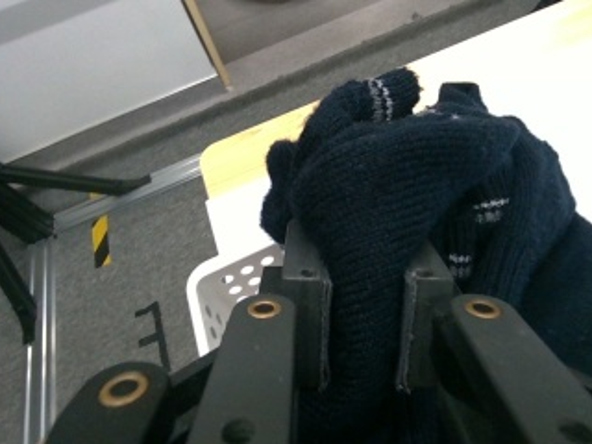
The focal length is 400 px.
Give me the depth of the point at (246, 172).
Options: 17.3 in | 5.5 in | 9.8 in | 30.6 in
17.3 in
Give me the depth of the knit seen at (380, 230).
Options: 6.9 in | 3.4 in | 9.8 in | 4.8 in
3.4 in
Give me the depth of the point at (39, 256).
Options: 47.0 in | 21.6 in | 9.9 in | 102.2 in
47.0 in
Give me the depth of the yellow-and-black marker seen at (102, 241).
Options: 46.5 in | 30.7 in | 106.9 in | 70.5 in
46.5 in
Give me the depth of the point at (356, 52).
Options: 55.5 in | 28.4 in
55.5 in
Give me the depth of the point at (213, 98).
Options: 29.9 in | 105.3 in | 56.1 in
56.1 in
